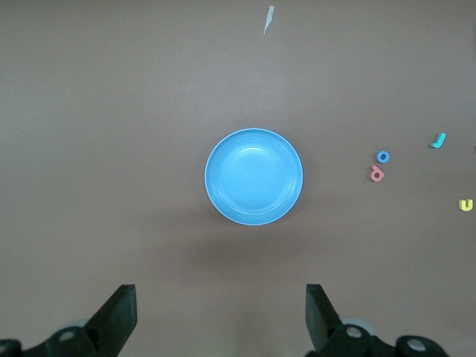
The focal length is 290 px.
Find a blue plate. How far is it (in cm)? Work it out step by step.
Position in the image: (253, 176)
Edge pixels: (204, 177), (303, 177)
Size in the image = 303 - 204 = 99 px
Actual size ≈ 19.8 cm
Depth = focal length × actual size / size in the image = 290 × 19.8 / 99 = 58.0 cm
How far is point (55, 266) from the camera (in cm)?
63.5
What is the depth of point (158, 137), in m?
0.593
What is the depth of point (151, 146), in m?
0.596
